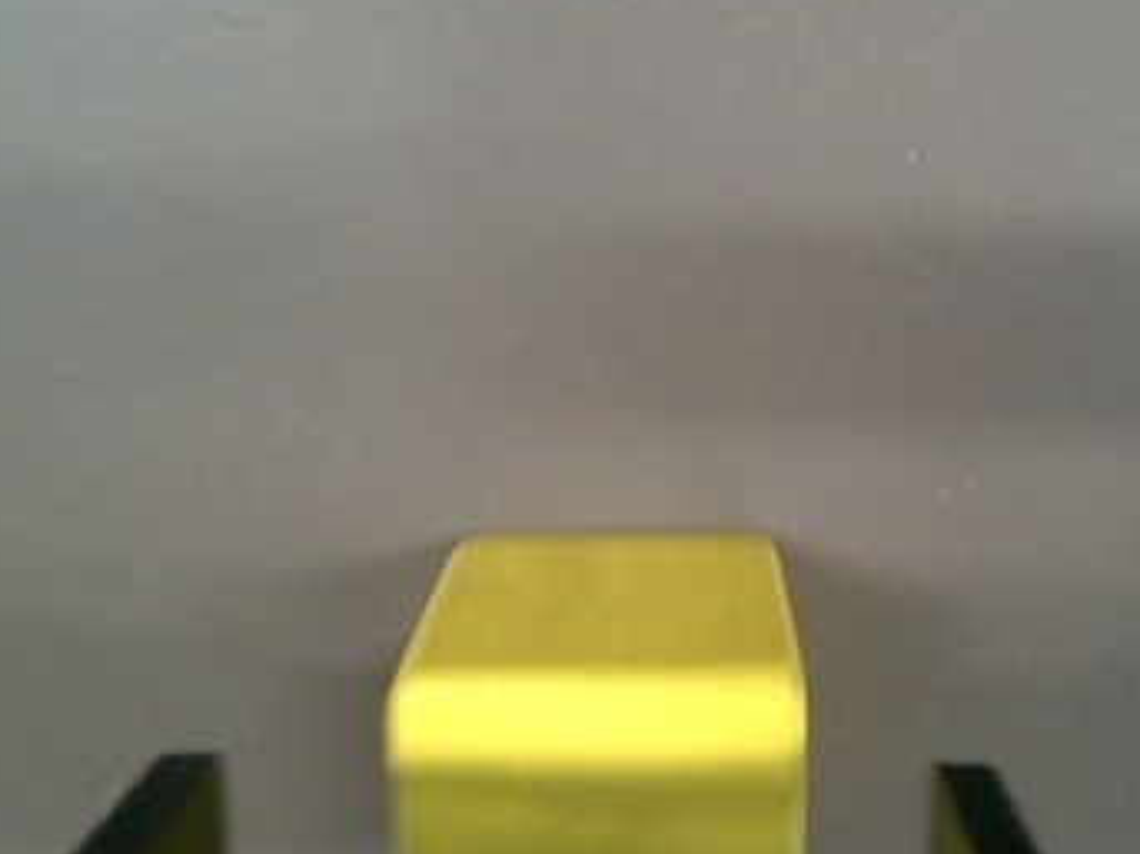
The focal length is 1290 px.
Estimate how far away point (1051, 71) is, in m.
0.19
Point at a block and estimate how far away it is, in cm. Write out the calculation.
Location: (603, 782)
Edge pixels: (391, 796), (807, 787)
Span in the image = √((807 - 391)² + (796 - 787)²) = 416 px
Real span ≈ 5.0 cm
Distance = focal length × real span / span in the image = 1290 × 5.0 / 416 = 15.5 cm
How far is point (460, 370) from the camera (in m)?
0.20
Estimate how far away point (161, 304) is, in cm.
19.4
